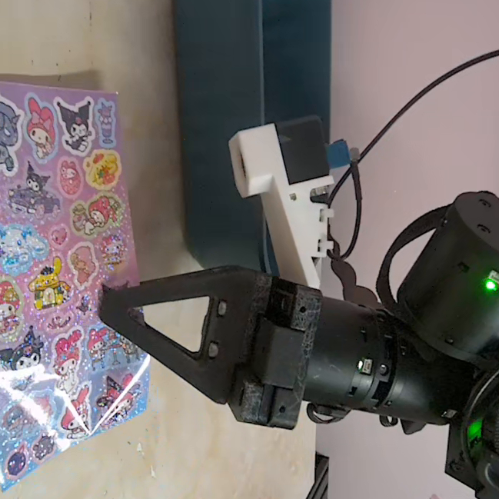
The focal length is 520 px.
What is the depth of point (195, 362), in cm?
26.9
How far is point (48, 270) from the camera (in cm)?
24.9
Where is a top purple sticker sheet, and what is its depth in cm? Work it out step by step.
Pixel: (49, 231)
Edges: (31, 85), (76, 443)
Apparent size = √((76 - 31)² + (443 - 85)²) = 361 px
True size ≈ 17.1 cm
Distance from the camera = focal length · true size / apparent size = 520 · 17.1 / 361 = 24.6 cm
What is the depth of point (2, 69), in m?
0.216
